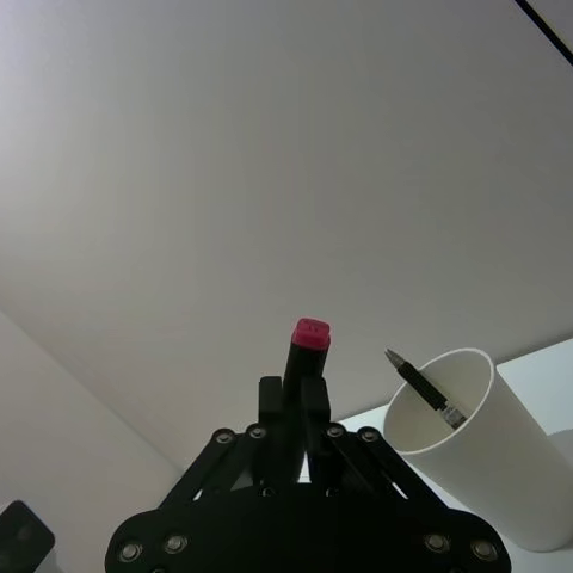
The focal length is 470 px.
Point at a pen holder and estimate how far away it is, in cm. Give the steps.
Position in the image: (497, 462)
Edge pixels: (453, 495), (532, 417)
Size in the image = √((532 - 453)² + (495 - 417)²) = 111 px
Actual size ≈ 6.9 cm
Depth = focal length × actual size / size in the image = 470 × 6.9 / 111 = 29.2 cm
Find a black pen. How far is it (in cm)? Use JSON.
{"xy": [431, 394], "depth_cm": 33.1}
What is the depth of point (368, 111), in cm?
39.2
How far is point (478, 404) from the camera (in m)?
0.33
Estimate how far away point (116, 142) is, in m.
0.54
